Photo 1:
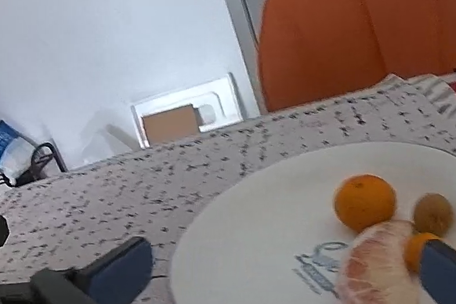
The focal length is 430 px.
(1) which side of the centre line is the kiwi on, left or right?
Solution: right
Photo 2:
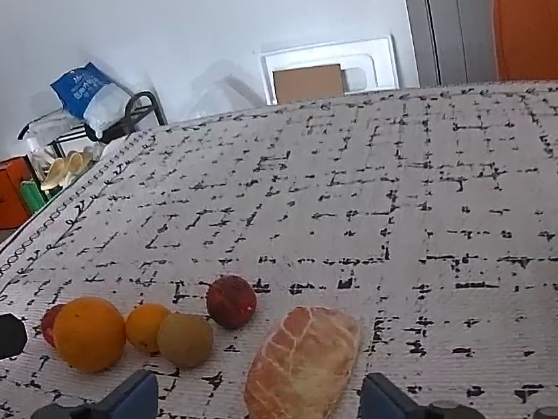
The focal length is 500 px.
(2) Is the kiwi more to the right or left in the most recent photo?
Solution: left
